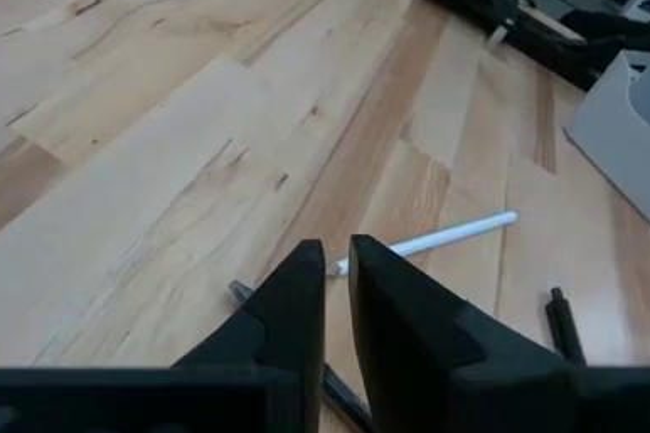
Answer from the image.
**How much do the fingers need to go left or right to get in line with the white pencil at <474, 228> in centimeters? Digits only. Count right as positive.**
10.9

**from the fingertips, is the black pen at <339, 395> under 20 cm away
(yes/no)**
Yes

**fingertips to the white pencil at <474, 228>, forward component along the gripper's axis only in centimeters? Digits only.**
21.2

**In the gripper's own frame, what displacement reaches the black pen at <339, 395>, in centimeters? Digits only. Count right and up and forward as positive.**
(1.2, -10.7, 7.9)

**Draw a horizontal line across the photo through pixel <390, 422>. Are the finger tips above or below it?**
Above

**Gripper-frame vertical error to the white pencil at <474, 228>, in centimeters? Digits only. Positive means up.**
-9.9

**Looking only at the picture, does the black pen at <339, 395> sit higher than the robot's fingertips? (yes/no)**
No

